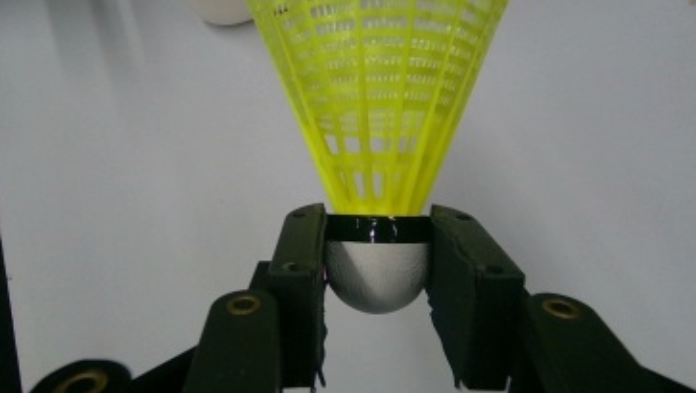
In the real scene, the point at <198, 215> and the point at <415, 10> are separated by 21 cm, point to point.
The distance between the lens and the point at <685, 369> is 22 cm.
The camera is separated from the point at <198, 215> by 25 cm.
Of the pair the point at <562, 112> and the point at <415, 10>, the one farther out is the point at <562, 112>.
Weighing the point at <532, 209> against the point at <211, 33> for camera distance, the nearer is the point at <532, 209>.
